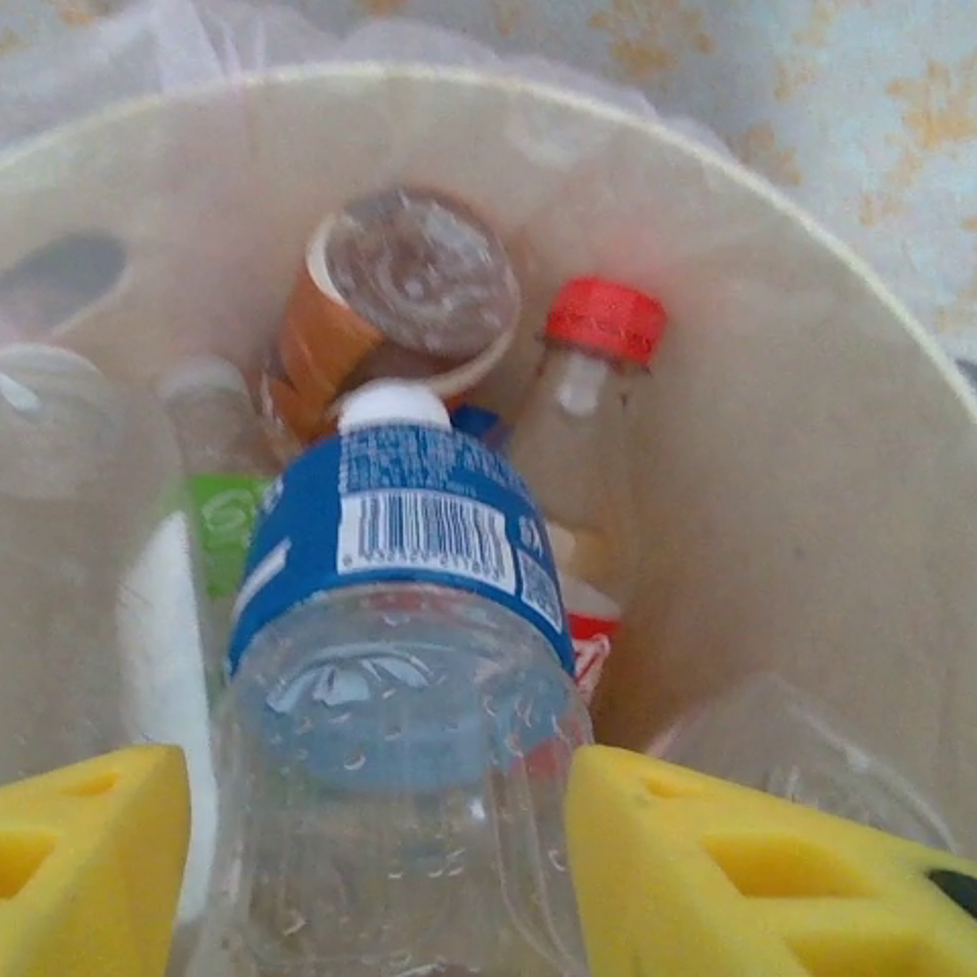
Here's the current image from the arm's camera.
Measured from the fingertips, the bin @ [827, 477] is 14.2 cm away.
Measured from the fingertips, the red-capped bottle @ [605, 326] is 14.6 cm away.
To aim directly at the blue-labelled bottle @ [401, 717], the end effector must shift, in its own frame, down.
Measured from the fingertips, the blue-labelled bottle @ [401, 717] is 4.0 cm away.
